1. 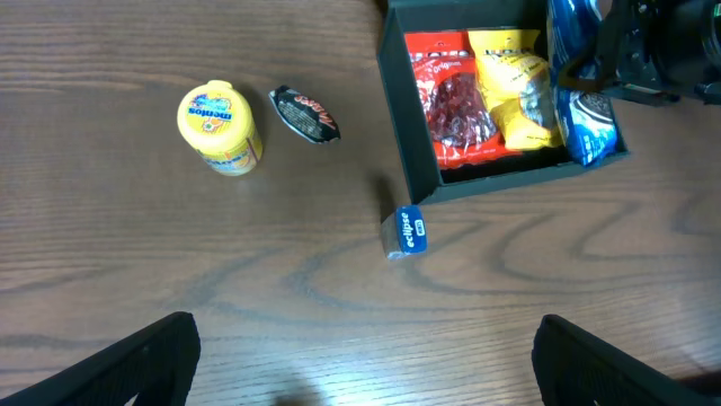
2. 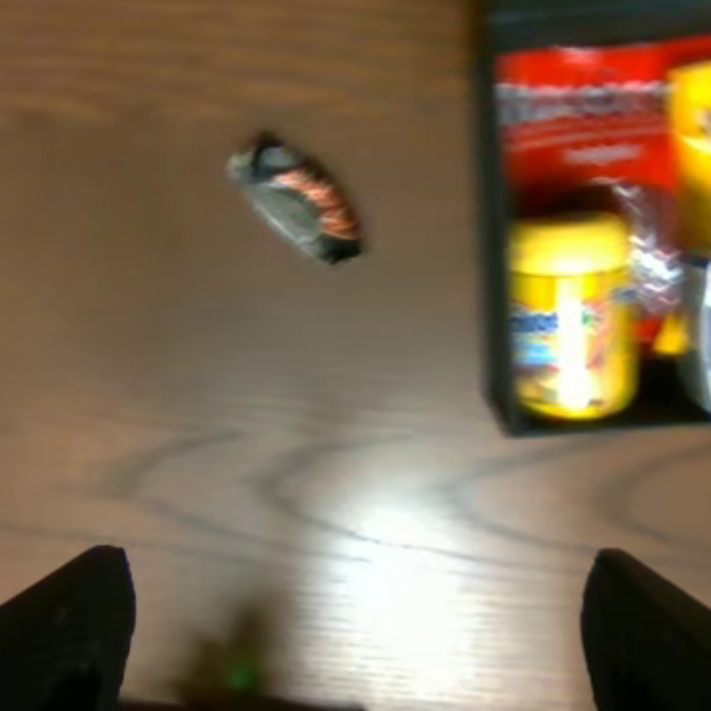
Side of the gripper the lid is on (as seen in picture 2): right
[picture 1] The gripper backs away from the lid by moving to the right.
